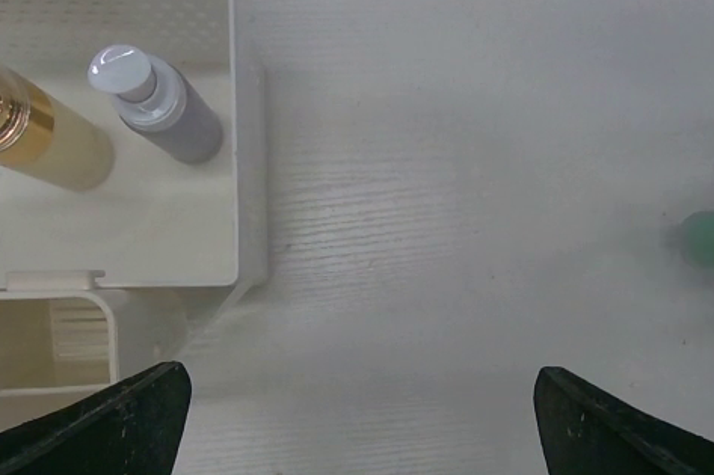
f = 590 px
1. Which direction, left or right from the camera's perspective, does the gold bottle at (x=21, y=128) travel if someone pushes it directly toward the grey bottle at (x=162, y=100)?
right
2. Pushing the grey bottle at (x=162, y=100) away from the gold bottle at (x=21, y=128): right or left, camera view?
right
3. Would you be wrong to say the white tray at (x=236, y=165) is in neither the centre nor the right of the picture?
no
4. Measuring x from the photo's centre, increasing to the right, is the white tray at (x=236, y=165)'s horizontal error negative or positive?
negative
